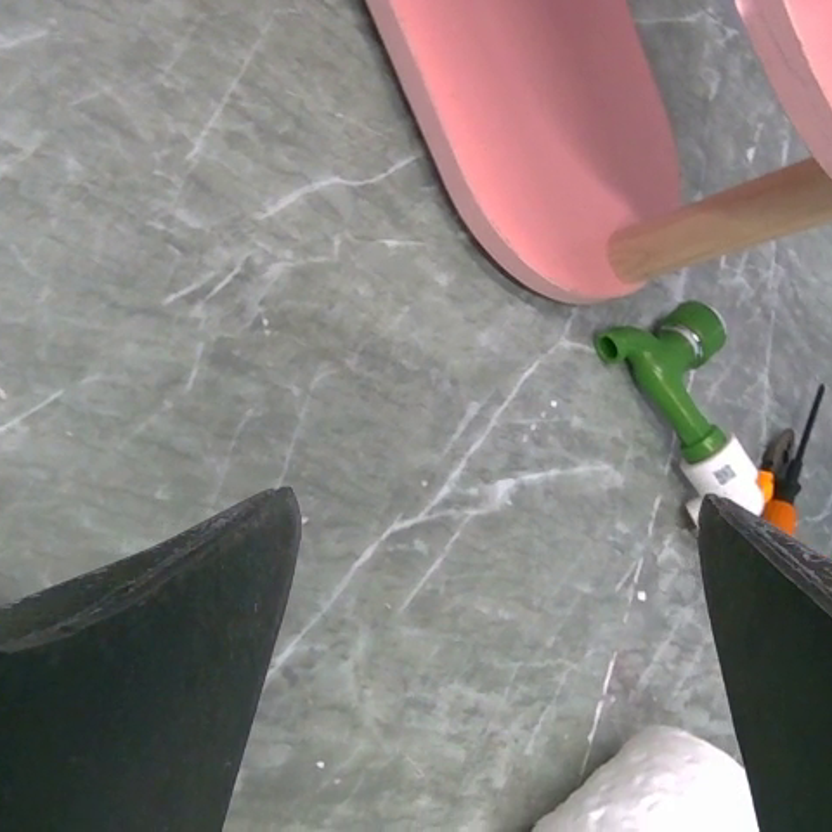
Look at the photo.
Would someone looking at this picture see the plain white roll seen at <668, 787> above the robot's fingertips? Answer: No.
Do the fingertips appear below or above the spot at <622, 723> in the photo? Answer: In the photo, the fingertips are above the spot at <622, 723>.
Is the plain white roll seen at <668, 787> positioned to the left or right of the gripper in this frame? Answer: Right, no doubt.
